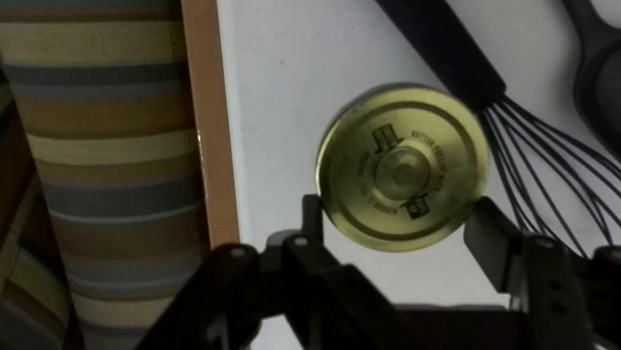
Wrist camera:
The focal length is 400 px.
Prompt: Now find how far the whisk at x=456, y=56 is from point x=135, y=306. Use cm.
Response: 28.8 centimetres.

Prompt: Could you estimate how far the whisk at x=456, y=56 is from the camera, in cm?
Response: 17.6 centimetres.

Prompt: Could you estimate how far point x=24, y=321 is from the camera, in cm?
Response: 29.0 centimetres.

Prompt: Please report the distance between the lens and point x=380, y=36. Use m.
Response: 0.195 metres.

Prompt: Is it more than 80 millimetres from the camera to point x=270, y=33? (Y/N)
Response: Y.

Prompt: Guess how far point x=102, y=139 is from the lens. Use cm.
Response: 26.2 centimetres.

